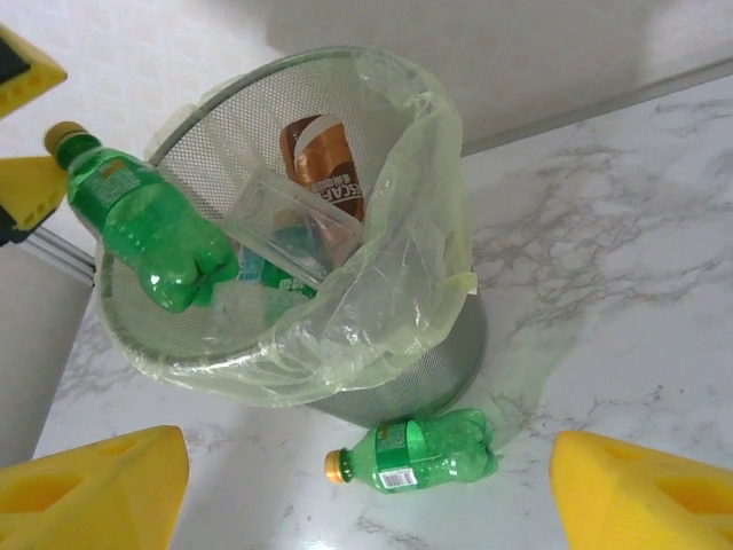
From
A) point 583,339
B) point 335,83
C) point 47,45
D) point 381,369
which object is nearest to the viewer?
point 381,369

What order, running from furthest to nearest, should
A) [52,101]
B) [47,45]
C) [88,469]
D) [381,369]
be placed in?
[52,101], [47,45], [381,369], [88,469]

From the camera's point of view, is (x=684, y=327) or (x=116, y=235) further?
(x=684, y=327)

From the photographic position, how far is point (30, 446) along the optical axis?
74.0cm

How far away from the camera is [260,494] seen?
0.497m

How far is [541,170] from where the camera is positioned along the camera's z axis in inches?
21.93

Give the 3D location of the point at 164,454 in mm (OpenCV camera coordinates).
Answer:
(-38, 33, 85)

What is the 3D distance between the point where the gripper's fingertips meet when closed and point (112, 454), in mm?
48

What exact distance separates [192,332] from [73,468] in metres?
0.300

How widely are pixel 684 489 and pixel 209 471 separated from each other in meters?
0.562

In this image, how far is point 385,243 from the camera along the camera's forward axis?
0.211 meters

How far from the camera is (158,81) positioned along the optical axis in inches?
21.92

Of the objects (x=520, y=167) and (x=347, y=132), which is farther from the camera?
(x=520, y=167)

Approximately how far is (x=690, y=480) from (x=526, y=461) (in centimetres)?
37.6

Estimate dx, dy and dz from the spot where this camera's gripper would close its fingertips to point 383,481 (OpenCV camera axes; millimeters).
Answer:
(14, 144, 306)

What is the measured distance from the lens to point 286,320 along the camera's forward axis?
8.65 inches

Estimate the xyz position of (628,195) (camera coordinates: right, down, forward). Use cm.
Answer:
(28.9, -9.2, 49.3)

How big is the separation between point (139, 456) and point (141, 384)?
664 mm

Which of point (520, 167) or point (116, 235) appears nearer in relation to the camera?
point (116, 235)

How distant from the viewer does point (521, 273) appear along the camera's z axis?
500 millimetres

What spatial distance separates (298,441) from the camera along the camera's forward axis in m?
0.510

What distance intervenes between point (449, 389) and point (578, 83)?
42.5cm

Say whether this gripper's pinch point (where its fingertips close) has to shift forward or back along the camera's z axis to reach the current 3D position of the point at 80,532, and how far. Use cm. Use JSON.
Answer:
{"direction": "back", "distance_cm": 3.2}

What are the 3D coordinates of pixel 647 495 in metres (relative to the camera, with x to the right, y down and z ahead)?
(0.041, 0.031, 0.064)

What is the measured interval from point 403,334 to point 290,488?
351 millimetres

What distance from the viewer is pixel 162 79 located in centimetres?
55.5

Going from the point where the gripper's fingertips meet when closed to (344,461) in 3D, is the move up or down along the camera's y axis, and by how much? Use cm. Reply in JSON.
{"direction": "down", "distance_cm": 14.0}
